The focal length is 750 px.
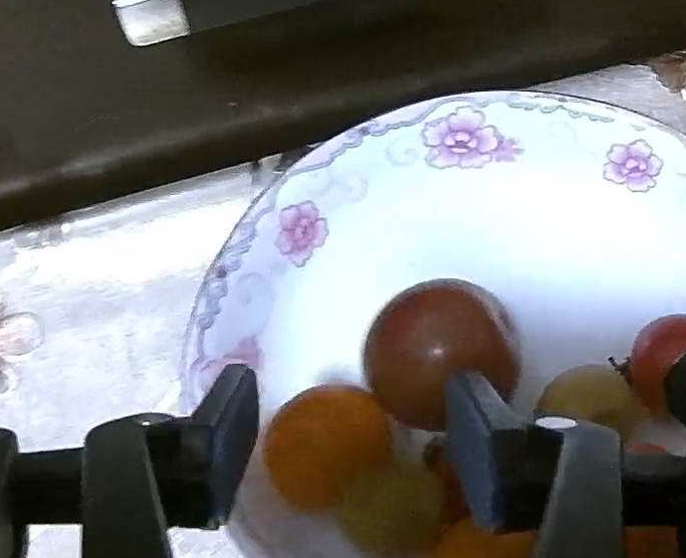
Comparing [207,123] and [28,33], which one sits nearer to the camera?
[28,33]

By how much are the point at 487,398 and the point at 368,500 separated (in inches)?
2.43

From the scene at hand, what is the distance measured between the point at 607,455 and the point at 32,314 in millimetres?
212

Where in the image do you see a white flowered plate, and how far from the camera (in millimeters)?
(545, 205), 240 millimeters

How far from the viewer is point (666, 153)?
22.2 centimetres

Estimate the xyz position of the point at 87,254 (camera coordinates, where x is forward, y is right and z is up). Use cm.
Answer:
(25.7, -9.1, 0.8)

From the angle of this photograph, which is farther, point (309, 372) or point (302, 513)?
point (309, 372)

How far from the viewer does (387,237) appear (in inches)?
9.45

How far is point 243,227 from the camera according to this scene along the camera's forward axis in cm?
22.3

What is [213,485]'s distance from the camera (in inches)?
4.26

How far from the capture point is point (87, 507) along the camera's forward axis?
0.264 ft

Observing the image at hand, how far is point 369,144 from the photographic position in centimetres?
24.0

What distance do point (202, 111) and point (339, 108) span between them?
50mm

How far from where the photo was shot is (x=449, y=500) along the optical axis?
0.578ft

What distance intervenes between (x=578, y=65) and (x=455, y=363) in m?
0.155

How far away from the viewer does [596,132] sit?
0.233 meters

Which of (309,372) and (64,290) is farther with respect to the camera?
(64,290)

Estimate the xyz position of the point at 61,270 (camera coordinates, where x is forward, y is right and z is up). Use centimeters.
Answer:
(25.5, -10.1, 0.2)
